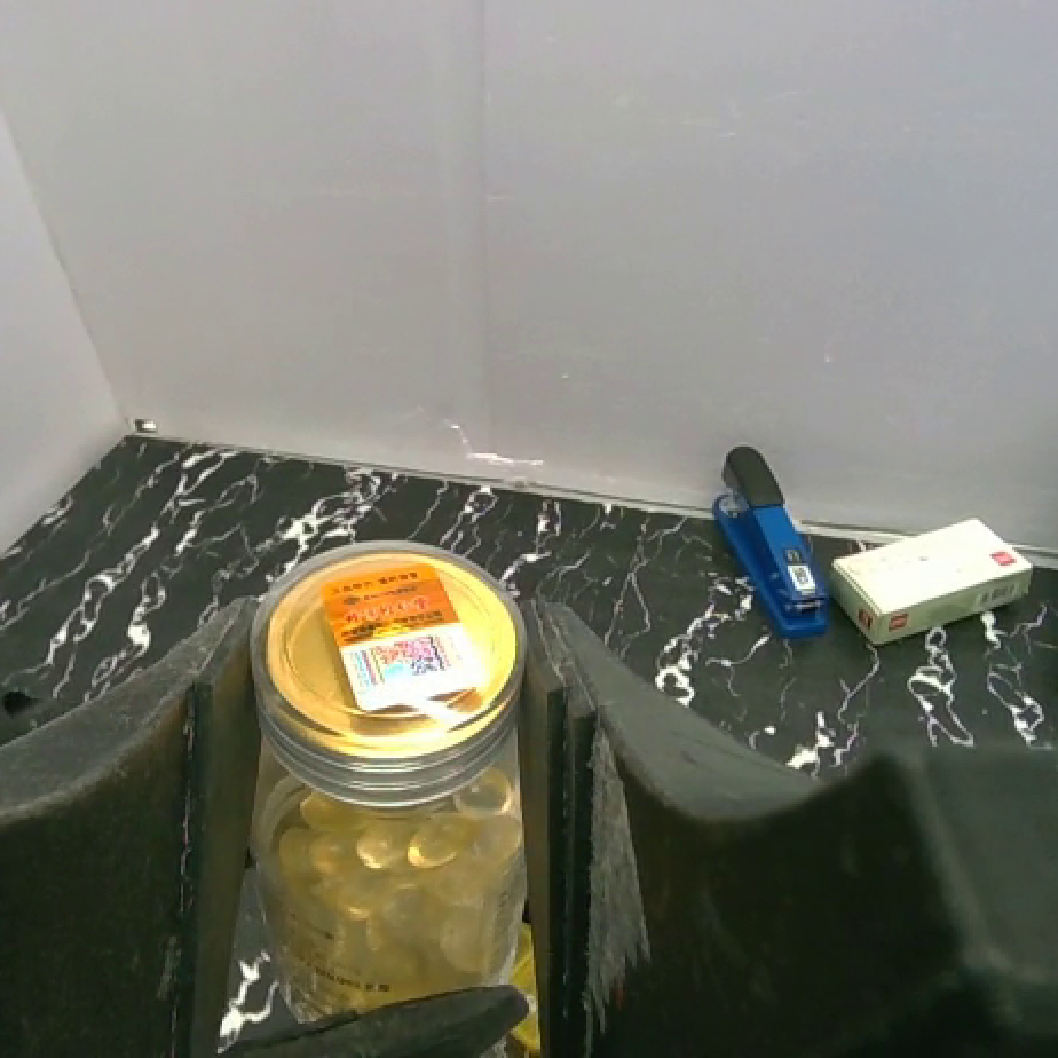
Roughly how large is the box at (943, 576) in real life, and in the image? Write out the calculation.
Real size: about 12.1 cm
Opposite edges: (840, 606), (1021, 554)
Size in pixels = sqrt((1021 - 840)^2 + (606 - 554)^2) = 188 px
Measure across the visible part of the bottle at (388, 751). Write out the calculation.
Real size: about 7.7 cm
Opposite edges: (388, 543), (388, 1001)
Size in pixels = 1001 - 543 = 458 px
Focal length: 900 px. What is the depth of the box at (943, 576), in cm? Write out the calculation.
Distance = focal length * real size / size in pixels = 900 * 12.1 / 188 = 57.9 cm
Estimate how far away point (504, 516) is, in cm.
73.8
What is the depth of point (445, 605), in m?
0.13
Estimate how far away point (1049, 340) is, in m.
0.58
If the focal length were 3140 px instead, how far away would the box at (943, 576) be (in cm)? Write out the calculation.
Distance = focal length * real size / size in pixels = 3140 * 12.1 / 188 = 202.1 cm
